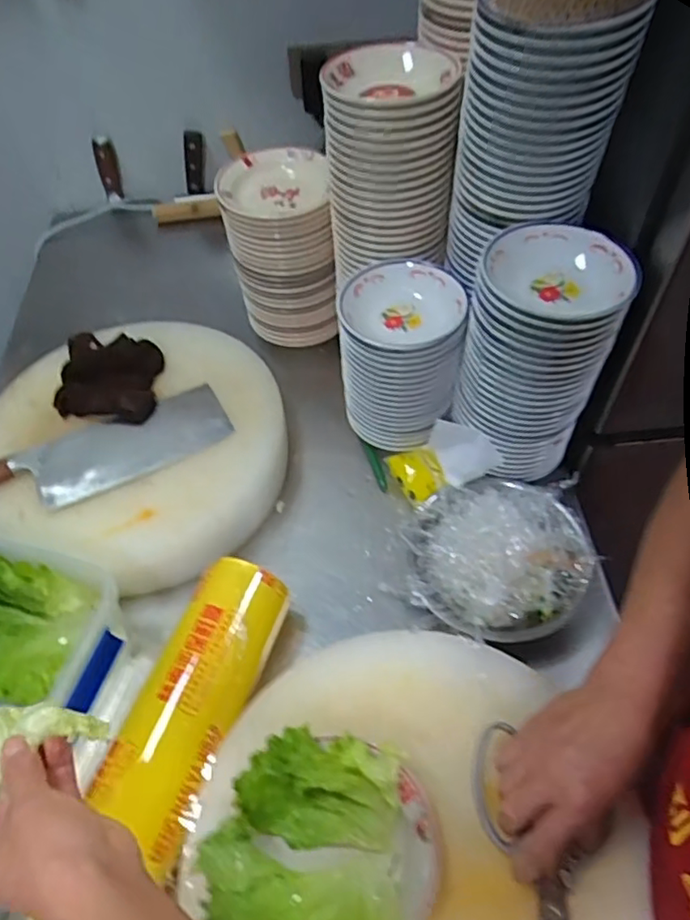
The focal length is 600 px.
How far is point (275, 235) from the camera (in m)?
0.77
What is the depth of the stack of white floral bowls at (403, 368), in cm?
71.5
